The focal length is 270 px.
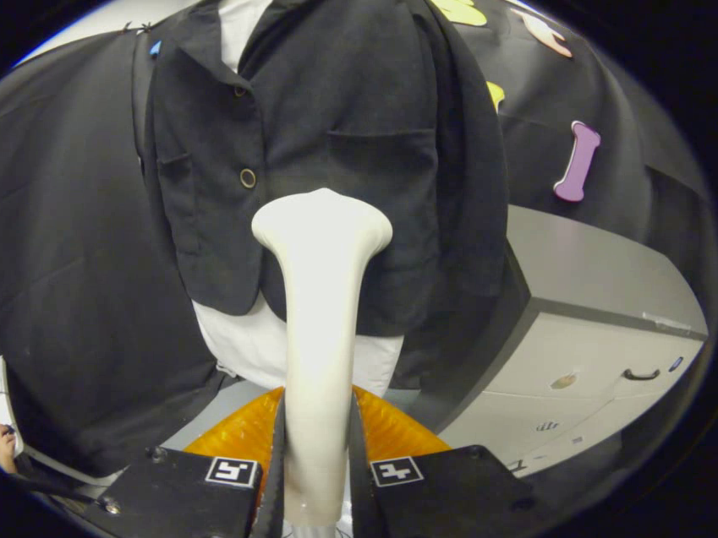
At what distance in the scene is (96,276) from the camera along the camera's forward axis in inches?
23.26

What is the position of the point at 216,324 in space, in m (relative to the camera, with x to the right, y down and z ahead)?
(-0.216, 0.097, 0.367)

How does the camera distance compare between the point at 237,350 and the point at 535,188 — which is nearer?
the point at 237,350

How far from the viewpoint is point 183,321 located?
1000 millimetres

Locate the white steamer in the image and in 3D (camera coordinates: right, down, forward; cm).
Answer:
[321, 310], at (-1.8, 2.3, 13.0)

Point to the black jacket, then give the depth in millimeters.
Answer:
(323,143), 221 millimeters

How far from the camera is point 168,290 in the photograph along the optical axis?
0.900 metres

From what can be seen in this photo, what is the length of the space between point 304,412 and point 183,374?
4.352 feet

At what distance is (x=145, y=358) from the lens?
2.682 ft

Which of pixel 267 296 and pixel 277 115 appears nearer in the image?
pixel 277 115

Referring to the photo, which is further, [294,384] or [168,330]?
[168,330]

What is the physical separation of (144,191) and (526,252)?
109.1 centimetres

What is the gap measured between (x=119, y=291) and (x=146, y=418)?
75.1cm

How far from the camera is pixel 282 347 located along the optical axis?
1.161ft

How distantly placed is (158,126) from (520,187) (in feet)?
2.554

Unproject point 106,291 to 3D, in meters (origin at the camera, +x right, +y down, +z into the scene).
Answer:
(-0.867, 0.078, 0.637)

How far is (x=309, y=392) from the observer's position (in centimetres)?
10.9

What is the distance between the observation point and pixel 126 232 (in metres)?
0.681

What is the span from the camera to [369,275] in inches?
10.56
